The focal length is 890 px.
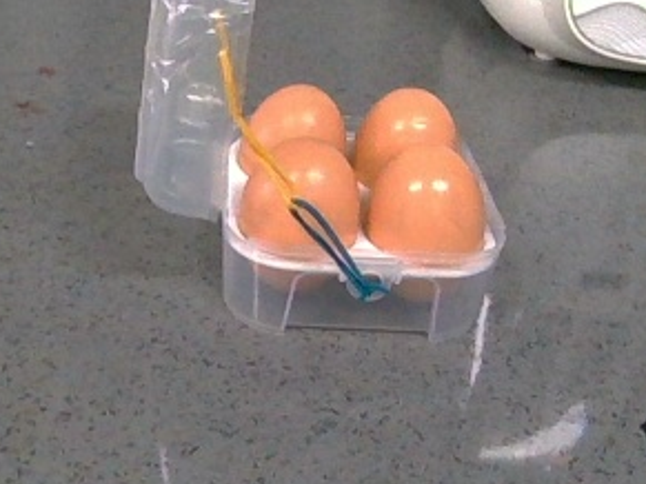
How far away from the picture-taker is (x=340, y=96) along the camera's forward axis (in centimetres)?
50.0

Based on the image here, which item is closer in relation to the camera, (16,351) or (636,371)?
(16,351)

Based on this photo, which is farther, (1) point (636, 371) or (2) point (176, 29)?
(1) point (636, 371)

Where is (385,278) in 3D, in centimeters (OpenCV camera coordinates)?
(2.0, 1.2, 30.8)

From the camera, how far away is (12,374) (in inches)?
11.29

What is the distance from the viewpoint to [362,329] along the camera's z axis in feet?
1.074

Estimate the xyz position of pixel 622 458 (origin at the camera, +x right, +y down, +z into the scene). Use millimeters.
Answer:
(93, 68, 294)

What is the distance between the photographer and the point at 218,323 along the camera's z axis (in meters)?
0.323

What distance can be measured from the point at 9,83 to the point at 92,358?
0.237 meters

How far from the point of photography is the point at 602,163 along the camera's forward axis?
1.534ft

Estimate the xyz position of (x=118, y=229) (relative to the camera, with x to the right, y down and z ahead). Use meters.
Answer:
(-0.086, -0.005, 0.366)

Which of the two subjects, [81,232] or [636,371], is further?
[81,232]

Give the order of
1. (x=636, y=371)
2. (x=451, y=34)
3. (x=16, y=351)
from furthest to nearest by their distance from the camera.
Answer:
1. (x=451, y=34)
2. (x=636, y=371)
3. (x=16, y=351)

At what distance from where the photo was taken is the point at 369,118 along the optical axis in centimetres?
35.7

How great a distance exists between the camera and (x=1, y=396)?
0.913 ft

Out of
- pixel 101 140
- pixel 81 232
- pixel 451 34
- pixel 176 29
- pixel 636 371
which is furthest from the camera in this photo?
pixel 451 34

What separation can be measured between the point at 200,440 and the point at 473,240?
4.68 inches

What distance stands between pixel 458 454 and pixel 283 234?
9.1cm

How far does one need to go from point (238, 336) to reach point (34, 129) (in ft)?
0.605

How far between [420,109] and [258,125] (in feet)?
0.208

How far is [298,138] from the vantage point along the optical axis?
32.3cm

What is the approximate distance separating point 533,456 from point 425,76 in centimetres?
29.7

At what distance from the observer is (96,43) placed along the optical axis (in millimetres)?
532
